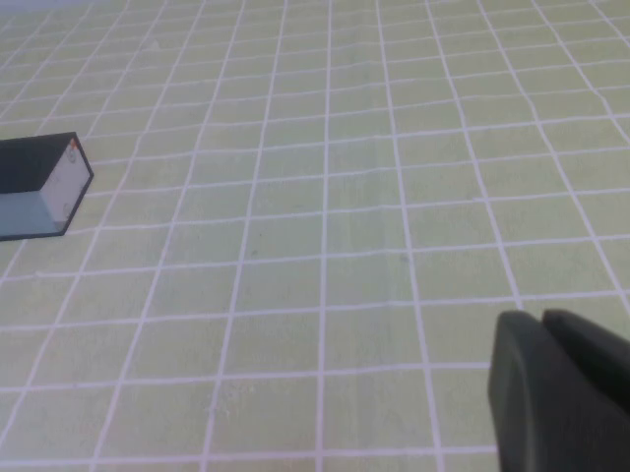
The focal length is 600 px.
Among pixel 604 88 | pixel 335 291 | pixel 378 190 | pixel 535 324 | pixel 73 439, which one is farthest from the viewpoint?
pixel 604 88

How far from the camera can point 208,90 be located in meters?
0.530

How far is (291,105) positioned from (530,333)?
411 millimetres

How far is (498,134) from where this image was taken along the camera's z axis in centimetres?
41.1

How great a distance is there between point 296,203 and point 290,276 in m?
0.068

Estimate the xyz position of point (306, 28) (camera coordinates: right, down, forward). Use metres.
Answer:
(-0.007, -0.224, 0.609)

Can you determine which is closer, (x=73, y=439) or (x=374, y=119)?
(x=73, y=439)

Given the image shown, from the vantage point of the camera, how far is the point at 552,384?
0.081 m

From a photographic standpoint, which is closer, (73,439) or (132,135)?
(73,439)

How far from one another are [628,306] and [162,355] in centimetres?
23.0

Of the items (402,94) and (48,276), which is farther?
(402,94)

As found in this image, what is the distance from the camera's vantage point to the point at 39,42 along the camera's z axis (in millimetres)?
685

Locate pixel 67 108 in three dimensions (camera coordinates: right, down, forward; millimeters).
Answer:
(-222, -127, 544)

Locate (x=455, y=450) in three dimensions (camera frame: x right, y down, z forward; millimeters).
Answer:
(58, 83, 245)

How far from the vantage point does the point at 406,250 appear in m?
0.337

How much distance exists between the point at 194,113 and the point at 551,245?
309 millimetres

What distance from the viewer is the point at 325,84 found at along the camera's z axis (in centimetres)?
50.9

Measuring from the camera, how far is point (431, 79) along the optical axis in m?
0.488

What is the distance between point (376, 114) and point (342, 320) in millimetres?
208

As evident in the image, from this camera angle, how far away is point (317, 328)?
0.304 meters

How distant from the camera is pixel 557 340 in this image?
0.098 m

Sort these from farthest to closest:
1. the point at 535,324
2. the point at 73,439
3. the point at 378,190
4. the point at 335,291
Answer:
the point at 378,190 → the point at 335,291 → the point at 73,439 → the point at 535,324

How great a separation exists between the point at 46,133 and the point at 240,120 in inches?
6.75
